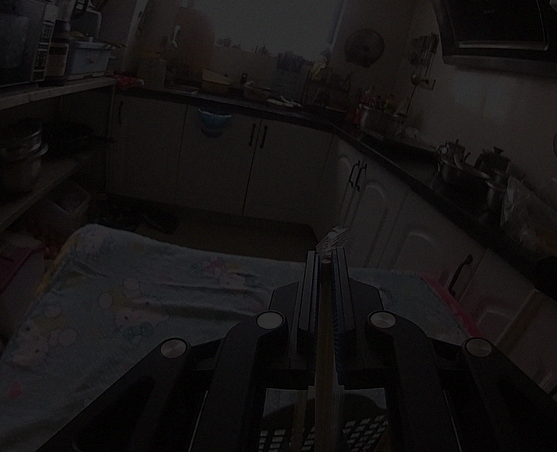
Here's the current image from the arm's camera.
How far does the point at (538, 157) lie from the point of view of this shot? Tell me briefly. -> The point at (538, 157) is at a depth of 87.6 cm.
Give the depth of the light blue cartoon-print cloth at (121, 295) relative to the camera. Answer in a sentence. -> Along the camera's viewing axis, the light blue cartoon-print cloth at (121, 295) is 43.9 cm out.
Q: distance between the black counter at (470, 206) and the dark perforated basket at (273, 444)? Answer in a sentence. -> The distance of the black counter at (470, 206) from the dark perforated basket at (273, 444) is about 75.1 cm.
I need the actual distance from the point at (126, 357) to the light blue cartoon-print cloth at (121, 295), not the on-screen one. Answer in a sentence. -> Between the point at (126, 357) and the light blue cartoon-print cloth at (121, 295), the distance is 12.2 cm.
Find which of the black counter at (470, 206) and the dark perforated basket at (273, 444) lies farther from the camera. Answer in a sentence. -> Of the black counter at (470, 206) and the dark perforated basket at (273, 444), the one with the larger depth is the black counter.
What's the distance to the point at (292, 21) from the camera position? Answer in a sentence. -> As far as I can tell, the point at (292, 21) is 187.5 cm from the camera.
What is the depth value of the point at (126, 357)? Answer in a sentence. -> In camera coordinates, the point at (126, 357) has a depth of 34.4 cm.
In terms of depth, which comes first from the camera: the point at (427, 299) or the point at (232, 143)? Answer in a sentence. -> Measured from the camera, the closer of the point at (427, 299) and the point at (232, 143) is the point at (427, 299).
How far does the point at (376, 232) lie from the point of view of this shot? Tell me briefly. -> The point at (376, 232) sits 112.9 cm from the camera.
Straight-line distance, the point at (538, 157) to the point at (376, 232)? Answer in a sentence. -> The distance of the point at (538, 157) from the point at (376, 232) is about 75.5 cm.
